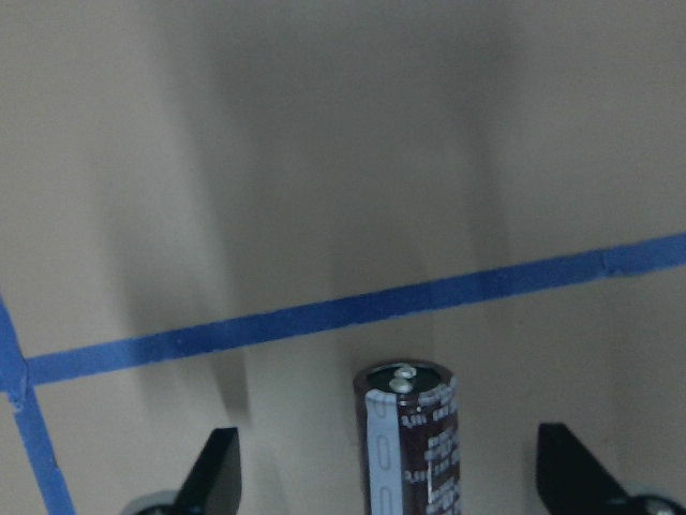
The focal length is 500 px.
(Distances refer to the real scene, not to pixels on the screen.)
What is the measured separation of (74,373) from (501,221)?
15.1 centimetres

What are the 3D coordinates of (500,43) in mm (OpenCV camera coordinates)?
(46, -64, 149)

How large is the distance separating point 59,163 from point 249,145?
0.060 meters

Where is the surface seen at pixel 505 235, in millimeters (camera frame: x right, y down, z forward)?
(50, -7, 158)

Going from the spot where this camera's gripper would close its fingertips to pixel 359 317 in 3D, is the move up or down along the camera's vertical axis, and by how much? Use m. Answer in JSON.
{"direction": "up", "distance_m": 0.039}

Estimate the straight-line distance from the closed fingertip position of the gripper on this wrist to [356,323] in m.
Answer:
0.038

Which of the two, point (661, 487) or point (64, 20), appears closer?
point (64, 20)

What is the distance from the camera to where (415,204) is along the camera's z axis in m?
0.157

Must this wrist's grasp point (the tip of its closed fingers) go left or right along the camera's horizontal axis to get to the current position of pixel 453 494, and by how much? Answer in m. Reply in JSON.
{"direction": "right", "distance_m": 0.020}

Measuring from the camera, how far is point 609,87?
15.0 cm

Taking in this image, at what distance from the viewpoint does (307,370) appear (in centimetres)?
16.7

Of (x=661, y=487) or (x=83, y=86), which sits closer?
(x=83, y=86)

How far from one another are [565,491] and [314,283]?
0.299ft

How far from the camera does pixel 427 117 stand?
0.500ft

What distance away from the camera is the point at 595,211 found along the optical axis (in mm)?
157

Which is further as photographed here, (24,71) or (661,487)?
(661,487)

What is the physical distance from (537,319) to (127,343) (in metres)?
0.137

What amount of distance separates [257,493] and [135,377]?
59 mm

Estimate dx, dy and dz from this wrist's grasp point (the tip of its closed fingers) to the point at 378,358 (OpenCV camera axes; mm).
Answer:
(-1, -24, 6)

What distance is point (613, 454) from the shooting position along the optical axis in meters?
0.171

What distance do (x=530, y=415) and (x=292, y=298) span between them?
90 millimetres

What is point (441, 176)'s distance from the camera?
155 mm

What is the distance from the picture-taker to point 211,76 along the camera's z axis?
0.151 m

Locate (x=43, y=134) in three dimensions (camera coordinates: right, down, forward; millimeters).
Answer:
(-95, -38, 155)

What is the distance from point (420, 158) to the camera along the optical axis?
0.507 ft
